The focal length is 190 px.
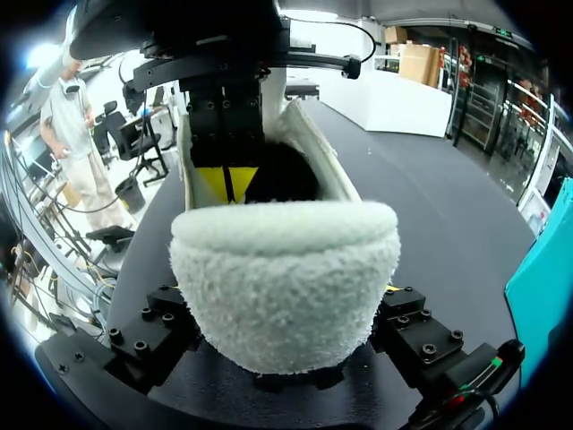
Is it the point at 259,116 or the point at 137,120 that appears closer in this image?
the point at 259,116

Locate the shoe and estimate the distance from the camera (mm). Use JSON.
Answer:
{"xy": [285, 287], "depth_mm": 42}

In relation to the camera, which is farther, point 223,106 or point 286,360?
point 223,106

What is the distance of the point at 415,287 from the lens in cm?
12.2

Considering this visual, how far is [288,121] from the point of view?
0.113m

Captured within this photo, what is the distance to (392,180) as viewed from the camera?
0.233m

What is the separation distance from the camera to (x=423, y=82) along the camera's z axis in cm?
166.4

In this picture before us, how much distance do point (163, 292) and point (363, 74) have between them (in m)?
0.474

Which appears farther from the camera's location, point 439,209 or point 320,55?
point 439,209

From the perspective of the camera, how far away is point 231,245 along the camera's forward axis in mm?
43

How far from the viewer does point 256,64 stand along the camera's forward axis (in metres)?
0.072

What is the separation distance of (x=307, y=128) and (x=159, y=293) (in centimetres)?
11.7

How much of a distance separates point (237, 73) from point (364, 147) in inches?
11.46

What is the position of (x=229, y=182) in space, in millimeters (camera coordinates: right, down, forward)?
(-41, -20, 128)

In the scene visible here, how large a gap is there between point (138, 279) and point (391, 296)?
206 millimetres

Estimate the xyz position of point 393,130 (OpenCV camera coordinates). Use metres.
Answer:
(0.260, -0.200, 0.384)

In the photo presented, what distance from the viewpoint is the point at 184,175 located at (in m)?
0.114

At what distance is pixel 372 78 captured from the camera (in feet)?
0.961
